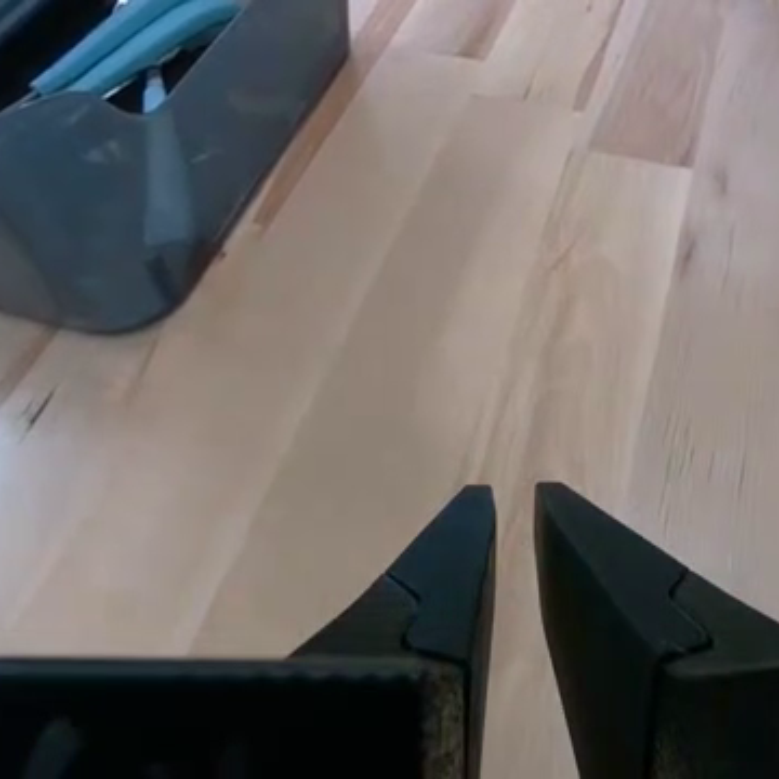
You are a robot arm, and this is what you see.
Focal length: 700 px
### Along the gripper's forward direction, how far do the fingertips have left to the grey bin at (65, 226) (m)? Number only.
0.084

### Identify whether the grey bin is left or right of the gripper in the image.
left

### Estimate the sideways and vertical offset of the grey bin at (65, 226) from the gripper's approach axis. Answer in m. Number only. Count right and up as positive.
(-0.110, 0.035)

